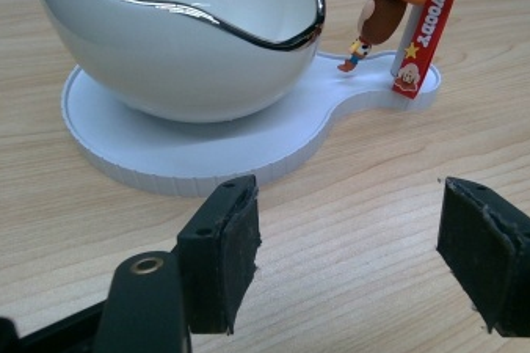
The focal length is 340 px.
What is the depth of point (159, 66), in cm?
14.1
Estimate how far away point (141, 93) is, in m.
0.154
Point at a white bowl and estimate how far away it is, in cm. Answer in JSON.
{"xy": [199, 57], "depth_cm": 14.0}
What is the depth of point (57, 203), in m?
0.171
